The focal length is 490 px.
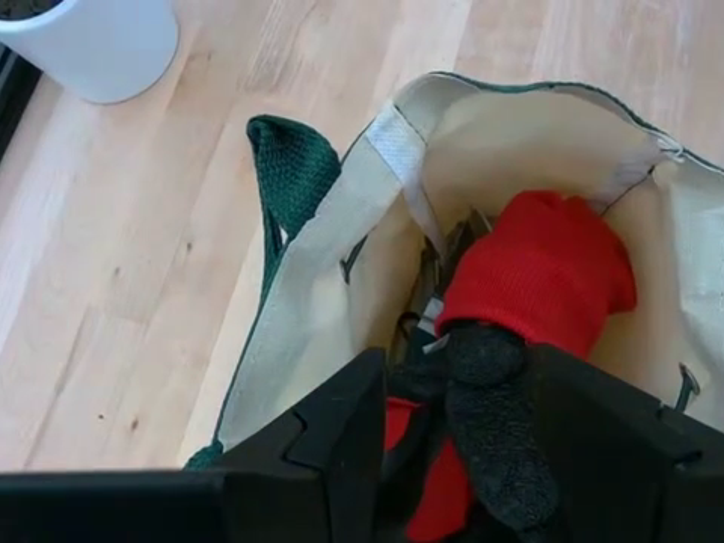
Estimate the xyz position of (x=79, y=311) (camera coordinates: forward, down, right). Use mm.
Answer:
(323, 25, -177)

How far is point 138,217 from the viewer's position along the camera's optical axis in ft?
1.08

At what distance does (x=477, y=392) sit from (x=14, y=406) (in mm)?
310

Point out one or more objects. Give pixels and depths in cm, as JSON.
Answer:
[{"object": "red-black glove", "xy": [548, 272], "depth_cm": 14.2}]

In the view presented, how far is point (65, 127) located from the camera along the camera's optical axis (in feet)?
1.19

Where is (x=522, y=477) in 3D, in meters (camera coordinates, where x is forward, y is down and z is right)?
(0.122, 0.053, 0.042)

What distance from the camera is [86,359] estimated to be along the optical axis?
314mm

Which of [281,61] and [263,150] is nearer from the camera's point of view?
[263,150]

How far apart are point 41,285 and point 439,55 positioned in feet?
0.97

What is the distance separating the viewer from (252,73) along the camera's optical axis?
338 millimetres

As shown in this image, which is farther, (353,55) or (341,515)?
(353,55)

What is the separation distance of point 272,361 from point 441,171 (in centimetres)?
8.6

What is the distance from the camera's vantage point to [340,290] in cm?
16.1

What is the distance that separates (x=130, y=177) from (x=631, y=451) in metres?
0.35

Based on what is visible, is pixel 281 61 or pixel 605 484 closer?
pixel 605 484

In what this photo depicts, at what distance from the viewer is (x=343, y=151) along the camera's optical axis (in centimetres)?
30.7

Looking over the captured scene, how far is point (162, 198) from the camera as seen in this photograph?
32.9cm

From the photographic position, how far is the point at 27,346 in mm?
325
